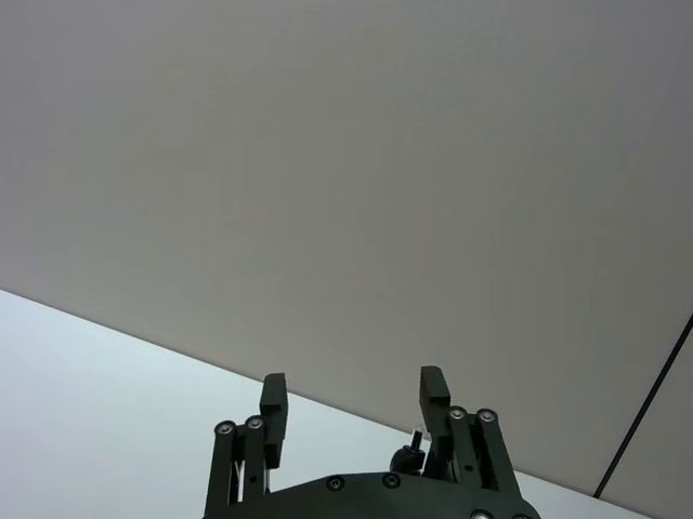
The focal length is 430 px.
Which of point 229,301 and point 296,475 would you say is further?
point 229,301

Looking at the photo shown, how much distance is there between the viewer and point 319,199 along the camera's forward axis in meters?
0.352

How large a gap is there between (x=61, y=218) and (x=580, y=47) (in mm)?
493

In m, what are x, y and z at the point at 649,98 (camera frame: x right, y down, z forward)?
(0.188, -0.100, 0.261)

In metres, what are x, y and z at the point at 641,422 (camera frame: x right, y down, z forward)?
(0.231, 0.126, 0.328)

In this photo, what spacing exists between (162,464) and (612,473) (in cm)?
36.6

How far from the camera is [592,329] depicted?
12.46 inches

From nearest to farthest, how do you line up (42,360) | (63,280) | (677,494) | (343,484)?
1. (343,484)
2. (677,494)
3. (42,360)
4. (63,280)

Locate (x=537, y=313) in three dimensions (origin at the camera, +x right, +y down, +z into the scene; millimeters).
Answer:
(148, 41, 326)

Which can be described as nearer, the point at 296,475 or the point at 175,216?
the point at 296,475

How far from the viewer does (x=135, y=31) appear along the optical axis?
13.87 inches

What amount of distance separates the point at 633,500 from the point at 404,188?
32.1cm

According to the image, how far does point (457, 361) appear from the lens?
36.1 cm

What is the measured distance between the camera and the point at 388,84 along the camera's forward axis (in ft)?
1.004

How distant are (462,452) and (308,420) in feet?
0.975

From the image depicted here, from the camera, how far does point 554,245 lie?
12.05 inches

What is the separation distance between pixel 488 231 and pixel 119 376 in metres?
0.363

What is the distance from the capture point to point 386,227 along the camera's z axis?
0.342 meters

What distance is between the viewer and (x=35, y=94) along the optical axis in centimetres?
40.4

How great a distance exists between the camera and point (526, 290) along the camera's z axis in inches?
12.72

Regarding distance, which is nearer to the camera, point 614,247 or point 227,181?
point 614,247

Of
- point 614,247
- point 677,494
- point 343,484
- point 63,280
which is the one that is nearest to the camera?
point 343,484

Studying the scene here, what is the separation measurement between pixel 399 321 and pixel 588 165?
0.184m
